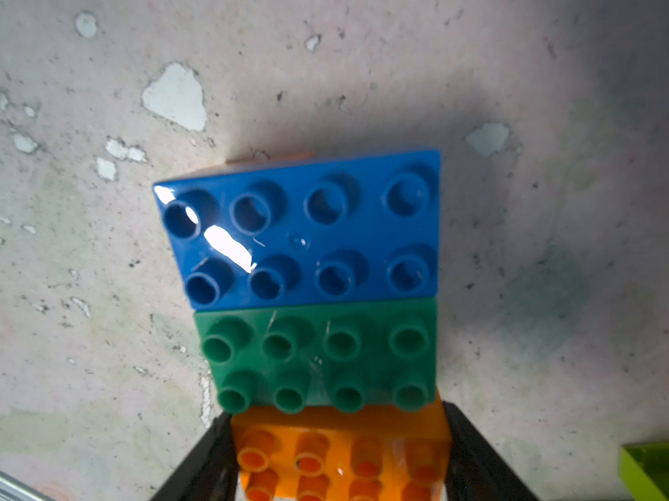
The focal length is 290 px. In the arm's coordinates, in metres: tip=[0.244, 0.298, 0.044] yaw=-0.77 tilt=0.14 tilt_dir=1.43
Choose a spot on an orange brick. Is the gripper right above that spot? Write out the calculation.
Orange brick: at (339, 454)
Spot straight below the gripper: (333, 417)
Offset right in the picture ≈ 0.002 m
Offset up in the picture ≈ 0.001 m
Picture right, in the arm's axes = (cos(yaw), sin(yaw)) = (cos(-0.77), sin(-0.77)) = (0.718, -0.696)
Picture up, in the arm's axes = (-sin(yaw), cos(yaw)) = (0.696, 0.718)
Move = offset right × picture right + offset up × picture up = 0.002 × (0.718, -0.696) + 0.001 × (0.696, 0.718) = (0.002, -0.001) m
Goal = tip + move = (0.244, 0.298) + (0.002, -0.001) = (0.246, 0.297) m
Length of the move = √(0.002² + (-0.001)²) = 0.002 m
Lined up (within 0.02 m)? 0.002 < 0.02, so yes
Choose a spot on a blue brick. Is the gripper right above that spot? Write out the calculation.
Blue brick: at (299, 230)
Spot straight below the gripper: (333, 417)
Offset right in the picture ≈ -0.008 m
Offset up in the picture ≈ 0.062 m
Picture right, in the arm's axes = (cos(yaw), sin(yaw)) = (cos(-0.77), sin(-0.77)) = (0.718, -0.696)
Picture up, in the arm's axes = (-sin(yaw), cos(yaw)) = (0.696, 0.718)
Move = offset right × picture right + offset up × picture up = -0.008 × (0.718, -0.696) + 0.062 × (0.696, 0.718) = (0.037, 0.050) m
Goal = tip + move = (0.244, 0.298) + (0.037, 0.050) = (0.281, 0.348) m
Length of the move = √(0.037² + 0.050²) = 0.062 m
Lined up (within 0.02 m)? 0.062 ≥ 0.02, so no
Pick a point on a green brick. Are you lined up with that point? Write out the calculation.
Green brick: at (316, 355)
Spot straight below the gripper: (333, 417)
Offset right in the picture ≈ -0.004 m
Offset up in the picture ≈ 0.030 m
Picture right, in the arm's axes = (cos(yaw), sin(yaw)) = (cos(-0.77), sin(-0.77)) = (0.718, -0.696)
Picture up, in the arm's axes = (-sin(yaw), cos(yaw)) = (0.696, 0.718)
Move = offset right × picture right + offset up × picture up = -0.004 × (0.718, -0.696) + 0.030 × (0.696, 0.718) = (0.018, 0.024) m
Goal = tip + move = (0.244, 0.298) + (0.018, 0.024) = (0.262, 0.322) m
Length of the move = √(0.018² + 0.024²) = 0.030 m
Lined up (within 0.02 m)? 0.030 ≥ 0.02, so no
